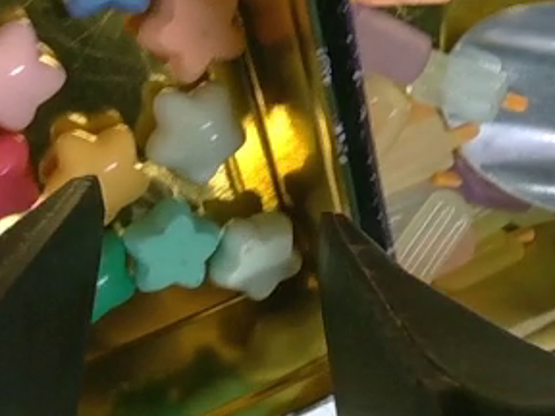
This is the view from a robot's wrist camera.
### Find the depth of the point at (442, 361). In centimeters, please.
The camera is 7.8 cm from the point at (442, 361).

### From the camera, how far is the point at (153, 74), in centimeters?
About 17.1 cm.

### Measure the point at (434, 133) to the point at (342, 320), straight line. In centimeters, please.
Around 11.8 cm, point to point.

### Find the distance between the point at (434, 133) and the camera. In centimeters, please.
Estimated at 20.0 cm.

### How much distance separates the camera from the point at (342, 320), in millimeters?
It's roughly 91 mm from the lens.

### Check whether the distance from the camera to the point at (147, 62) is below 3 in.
nope

